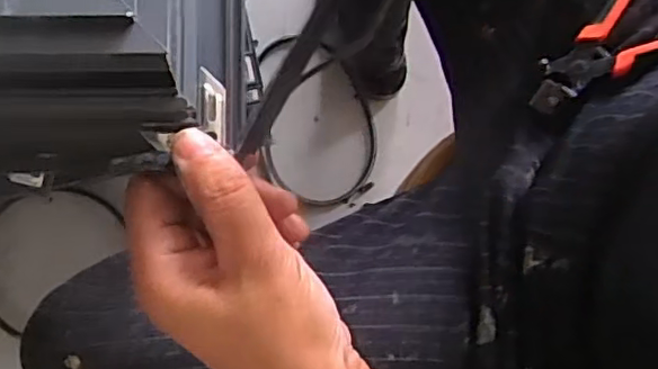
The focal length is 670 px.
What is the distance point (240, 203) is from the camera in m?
0.243

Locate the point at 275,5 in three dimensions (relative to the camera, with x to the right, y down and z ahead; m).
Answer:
(-0.083, -0.276, 1.027)

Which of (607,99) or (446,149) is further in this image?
(446,149)

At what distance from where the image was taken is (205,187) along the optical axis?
24.2 cm

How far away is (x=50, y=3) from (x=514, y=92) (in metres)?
0.415

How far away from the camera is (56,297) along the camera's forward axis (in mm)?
494

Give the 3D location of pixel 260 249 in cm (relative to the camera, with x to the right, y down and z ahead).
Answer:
(-2.5, 2.4, 24.4)

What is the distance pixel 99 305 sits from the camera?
0.482 m

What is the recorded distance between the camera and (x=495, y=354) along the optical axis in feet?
1.555

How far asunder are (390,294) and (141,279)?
278 millimetres

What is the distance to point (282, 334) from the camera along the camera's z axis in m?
0.242

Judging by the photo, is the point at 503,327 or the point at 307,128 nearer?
the point at 503,327

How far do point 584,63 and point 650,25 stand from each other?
56 millimetres

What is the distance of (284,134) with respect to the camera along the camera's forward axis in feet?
3.238

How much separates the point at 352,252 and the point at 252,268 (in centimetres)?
28.5

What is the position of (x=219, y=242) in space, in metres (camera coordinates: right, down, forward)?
(-0.040, 0.021, 0.242)

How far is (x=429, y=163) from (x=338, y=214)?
1.102 ft

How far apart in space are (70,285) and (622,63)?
439 millimetres

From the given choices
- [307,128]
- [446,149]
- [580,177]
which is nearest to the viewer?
[580,177]

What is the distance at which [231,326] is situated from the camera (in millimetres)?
242

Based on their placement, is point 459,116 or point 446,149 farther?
point 446,149

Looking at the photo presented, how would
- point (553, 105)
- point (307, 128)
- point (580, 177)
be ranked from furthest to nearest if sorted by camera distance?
point (307, 128) > point (553, 105) > point (580, 177)

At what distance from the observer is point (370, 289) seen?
0.502m
